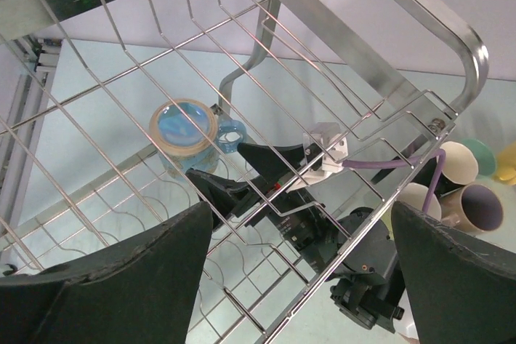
**If each half of the frame held a separate inventory, which half's inventory, right or left, would be missing the rack @ (x=116, y=201)?**
right

**To hold on to the rack @ (x=116, y=201) for as long as possible while panning, which way should the camera go, left or right?**
left

**If I tell the robot to shift its gripper rightward in the camera frame, will that help it reach the blue mug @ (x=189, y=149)?**
no

